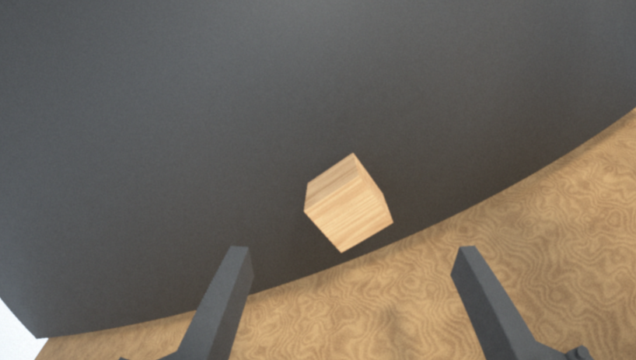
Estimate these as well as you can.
1. distance camera the cube at column 347, row 204
roughly 0.130 m
2. distance camera the point at column 562, row 155
roughly 0.146 m
3. distance camera the point at column 121, row 309
roughly 0.226 m
